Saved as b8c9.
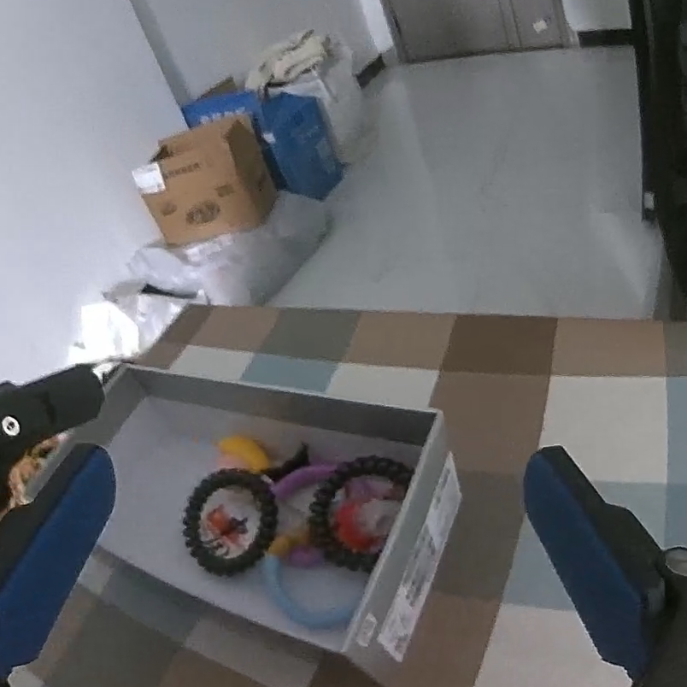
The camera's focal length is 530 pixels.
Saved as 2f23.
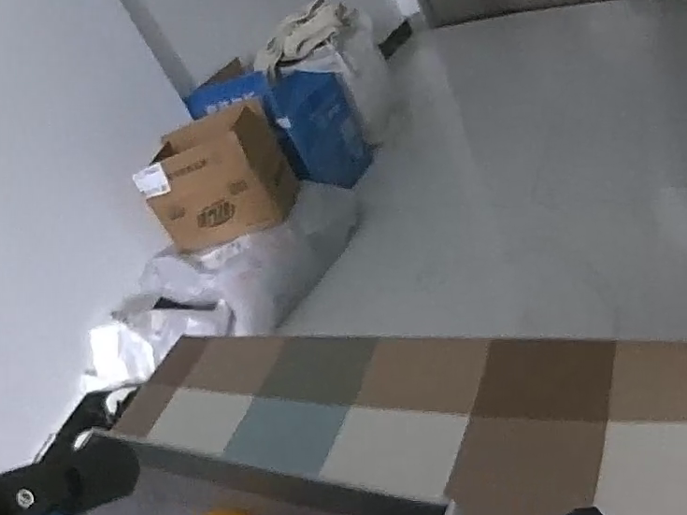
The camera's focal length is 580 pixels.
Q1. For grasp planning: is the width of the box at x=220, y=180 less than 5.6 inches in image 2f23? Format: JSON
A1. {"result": false}

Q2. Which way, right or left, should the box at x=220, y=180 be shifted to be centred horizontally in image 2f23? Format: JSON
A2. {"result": "right"}

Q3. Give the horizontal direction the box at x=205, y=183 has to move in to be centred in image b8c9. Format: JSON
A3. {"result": "right"}

